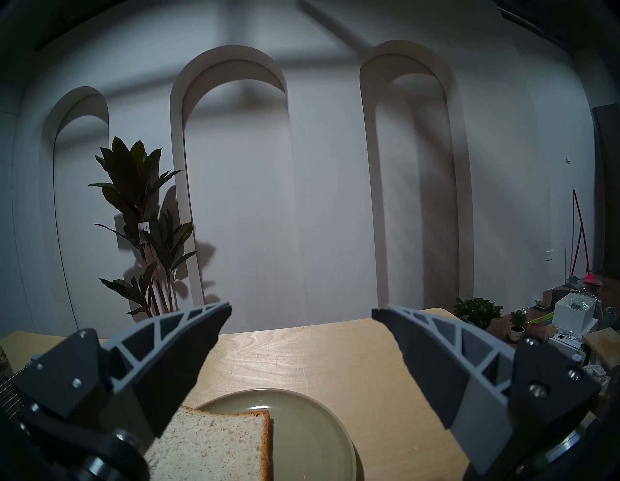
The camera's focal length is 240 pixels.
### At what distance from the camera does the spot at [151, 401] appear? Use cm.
approx. 6.1 centimetres

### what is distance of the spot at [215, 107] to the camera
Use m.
approx. 1.636 metres

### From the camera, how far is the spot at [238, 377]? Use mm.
approx. 344 millimetres

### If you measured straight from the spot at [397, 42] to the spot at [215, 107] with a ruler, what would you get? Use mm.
approx. 1436 millimetres

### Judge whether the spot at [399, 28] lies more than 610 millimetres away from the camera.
yes

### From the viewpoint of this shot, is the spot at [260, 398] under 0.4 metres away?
yes

